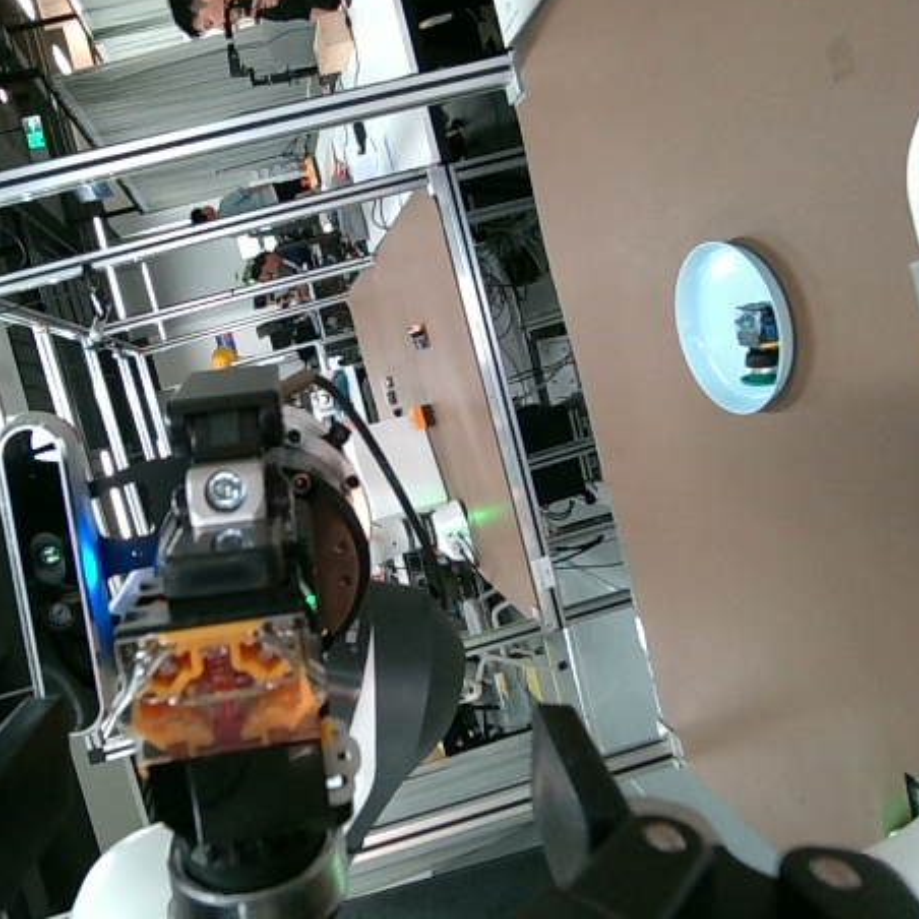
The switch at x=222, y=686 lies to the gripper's left.
